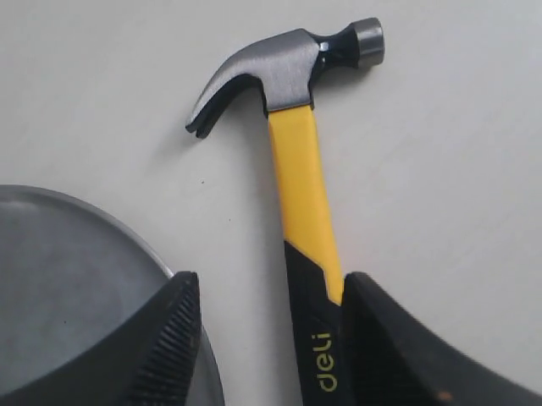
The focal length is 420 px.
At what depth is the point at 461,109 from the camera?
22.2cm

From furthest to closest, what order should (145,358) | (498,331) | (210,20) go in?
(210,20), (498,331), (145,358)

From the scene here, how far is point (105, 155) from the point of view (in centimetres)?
25.5

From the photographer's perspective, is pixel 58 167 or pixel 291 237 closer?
pixel 291 237

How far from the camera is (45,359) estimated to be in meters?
0.250

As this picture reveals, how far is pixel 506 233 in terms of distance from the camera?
213 mm

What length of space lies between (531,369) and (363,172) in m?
0.126

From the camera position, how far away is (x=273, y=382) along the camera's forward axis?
22.9 cm

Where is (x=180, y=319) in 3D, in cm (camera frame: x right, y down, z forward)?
(-2.0, 3.0, 9.6)

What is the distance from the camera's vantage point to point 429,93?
0.739ft

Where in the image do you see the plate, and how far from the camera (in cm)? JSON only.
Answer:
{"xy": [69, 280], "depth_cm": 24.9}

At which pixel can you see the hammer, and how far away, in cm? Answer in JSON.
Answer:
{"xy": [304, 178], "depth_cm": 21.2}

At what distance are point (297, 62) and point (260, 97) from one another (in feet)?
0.118

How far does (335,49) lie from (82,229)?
0.173m

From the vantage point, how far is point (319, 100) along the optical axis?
0.769 feet

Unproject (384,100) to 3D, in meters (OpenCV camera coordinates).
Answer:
(0.063, -0.048, 0.229)

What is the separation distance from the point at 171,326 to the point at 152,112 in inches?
7.28

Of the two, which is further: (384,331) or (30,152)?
(30,152)

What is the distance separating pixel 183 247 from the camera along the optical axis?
0.243 metres
